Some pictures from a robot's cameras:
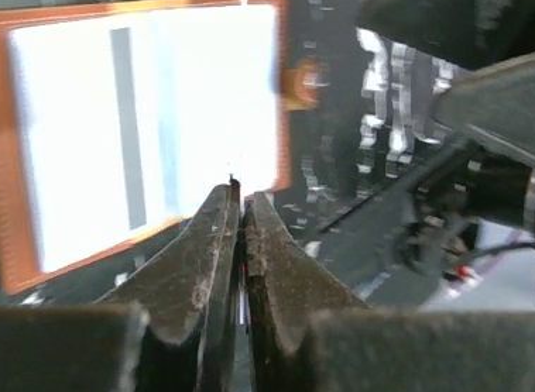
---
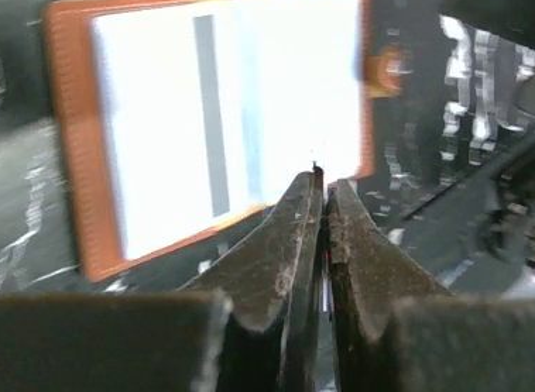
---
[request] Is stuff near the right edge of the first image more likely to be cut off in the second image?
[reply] Yes
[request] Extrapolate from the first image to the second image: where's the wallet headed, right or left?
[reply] Right
